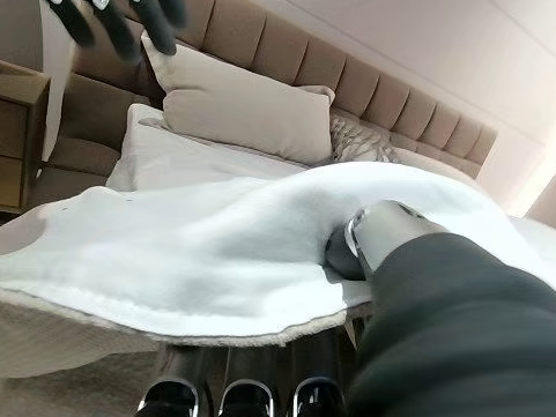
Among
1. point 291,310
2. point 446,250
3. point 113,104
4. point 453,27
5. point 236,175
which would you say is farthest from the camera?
point 453,27

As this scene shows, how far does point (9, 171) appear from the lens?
0.992 m

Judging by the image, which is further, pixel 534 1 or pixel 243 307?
pixel 534 1

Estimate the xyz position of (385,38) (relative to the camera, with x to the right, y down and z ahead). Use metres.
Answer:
(0.501, -0.780, 1.708)

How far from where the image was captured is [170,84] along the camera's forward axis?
1184 millimetres

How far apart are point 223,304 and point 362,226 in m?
0.048

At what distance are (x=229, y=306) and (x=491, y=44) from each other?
2.320 m

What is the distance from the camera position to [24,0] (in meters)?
1.178

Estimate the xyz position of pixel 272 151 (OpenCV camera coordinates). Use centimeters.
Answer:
(-1.5, -18.6, 119.7)

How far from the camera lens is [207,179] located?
779 mm

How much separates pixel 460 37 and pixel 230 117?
1.392m

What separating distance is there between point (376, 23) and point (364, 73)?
0.255 meters

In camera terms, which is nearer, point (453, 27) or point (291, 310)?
point (291, 310)

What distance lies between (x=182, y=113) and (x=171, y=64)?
0.218m

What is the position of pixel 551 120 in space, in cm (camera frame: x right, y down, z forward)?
(176.3, -56.1, 231.2)

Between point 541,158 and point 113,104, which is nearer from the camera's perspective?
point 113,104

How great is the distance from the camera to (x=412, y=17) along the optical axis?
67.46 inches

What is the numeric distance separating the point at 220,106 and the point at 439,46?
4.232 ft

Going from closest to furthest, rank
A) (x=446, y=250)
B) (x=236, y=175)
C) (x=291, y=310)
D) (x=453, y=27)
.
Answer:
(x=446, y=250) < (x=291, y=310) < (x=236, y=175) < (x=453, y=27)

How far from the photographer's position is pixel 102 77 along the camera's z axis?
1.216 meters

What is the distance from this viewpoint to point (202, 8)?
1299mm

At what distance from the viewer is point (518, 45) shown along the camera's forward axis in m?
1.976

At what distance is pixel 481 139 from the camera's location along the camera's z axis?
196.9 cm
